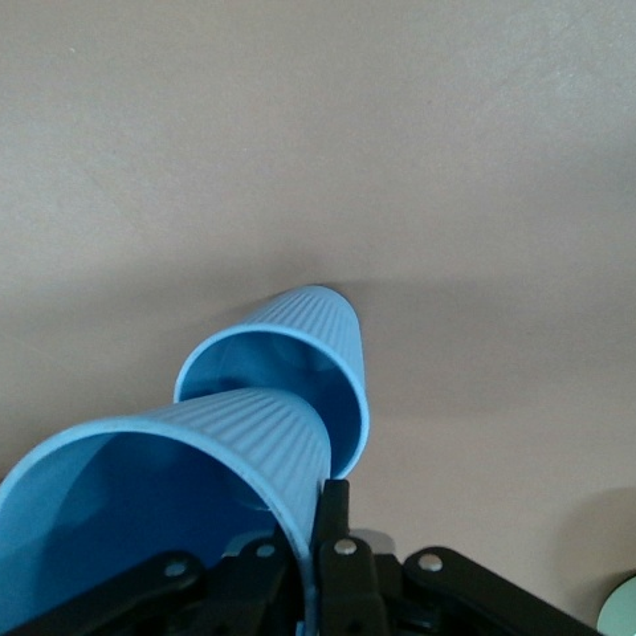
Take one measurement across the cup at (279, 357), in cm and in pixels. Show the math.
Physical size: about 6.8 cm
Opposite edges: (223, 330), (366, 399)
Size in pixels = sqrt((366 - 223)^2 + (399 - 330)^2) = 159 px
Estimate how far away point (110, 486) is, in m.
0.167
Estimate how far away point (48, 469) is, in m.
0.138
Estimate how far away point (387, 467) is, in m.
0.340
